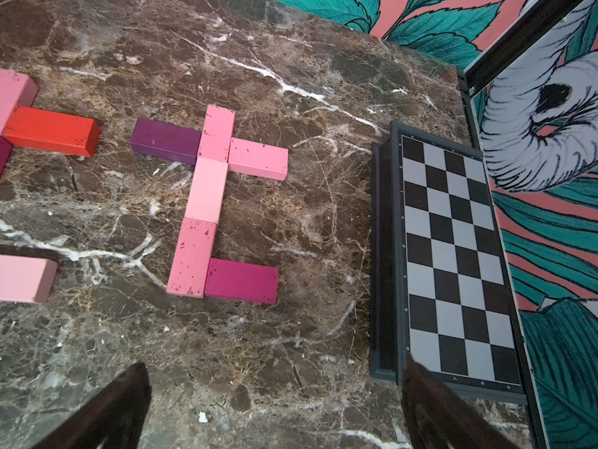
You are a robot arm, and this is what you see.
Determine the left-right offset of the checkered board near <454, 252> from the fingertips. Give it in centimeters. Format: JSON Use signs: + is left.
Answer:
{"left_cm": -17.7}
Robot, how far forward along the tool axis is the checkered board near <454, 252> from your fingertips? Give it in centimeters. Format: JSON
Answer:
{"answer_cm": 15.3}
